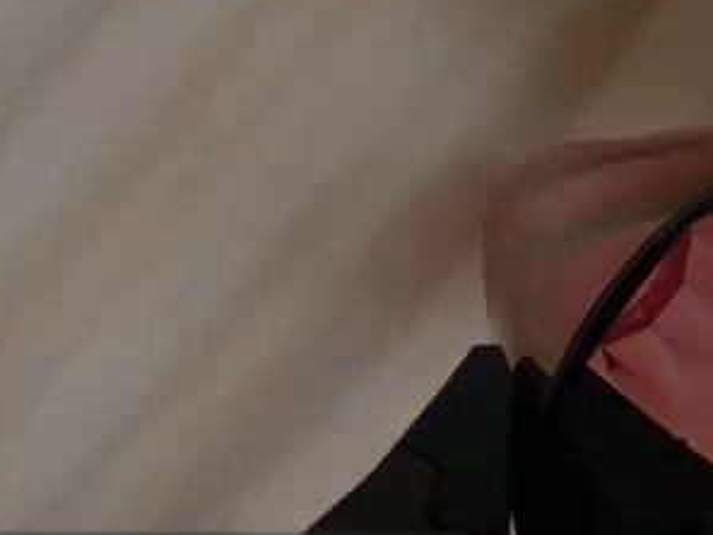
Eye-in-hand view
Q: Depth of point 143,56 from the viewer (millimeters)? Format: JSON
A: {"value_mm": 266}
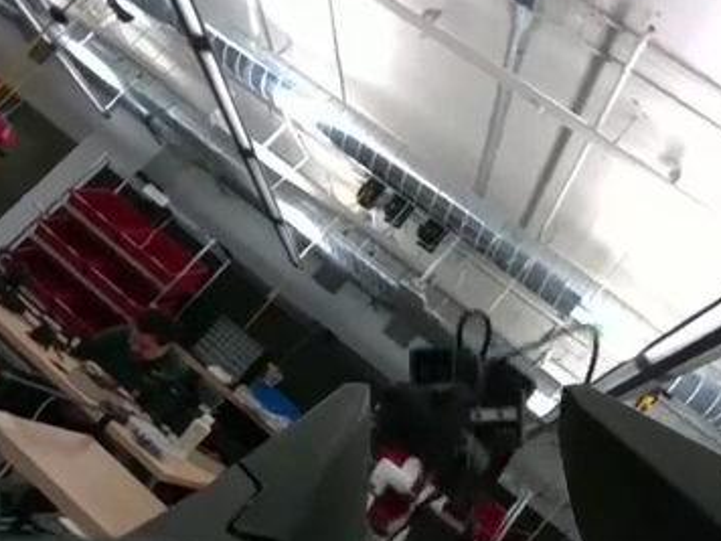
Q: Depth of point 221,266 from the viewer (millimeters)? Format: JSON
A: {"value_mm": 5227}
